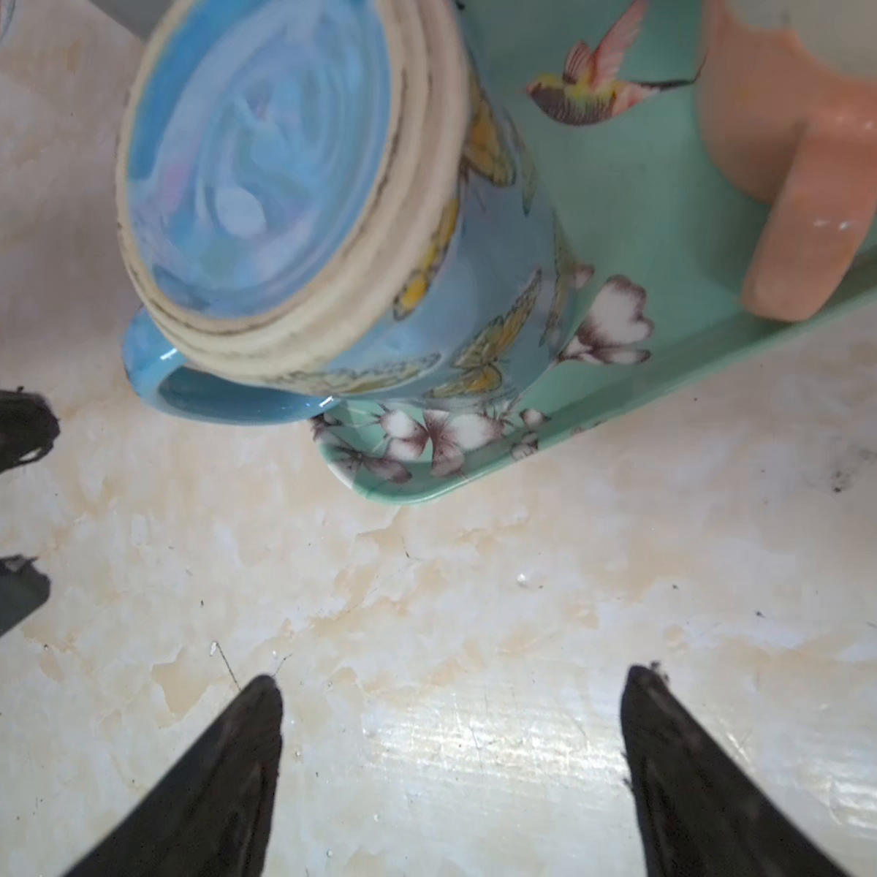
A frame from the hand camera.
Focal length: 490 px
Input: In which lateral direction, left or right, does the green flowered tray at (x=660, y=224) sit relative to the gripper?
Output: right
Input: In which lateral direction, left or right, does the peach-handled mug at (x=855, y=99) sit relative to the gripper?
Output: right
Input: Along the line the hand is pointing, how far ahead of the fingertips does the peach-handled mug at (x=855, y=99) lie?
Output: 5.4 centimetres
Input: Tell me the along-axis distance from the gripper's tips to the green flowered tray at (x=660, y=224).
Output: 11.6 centimetres
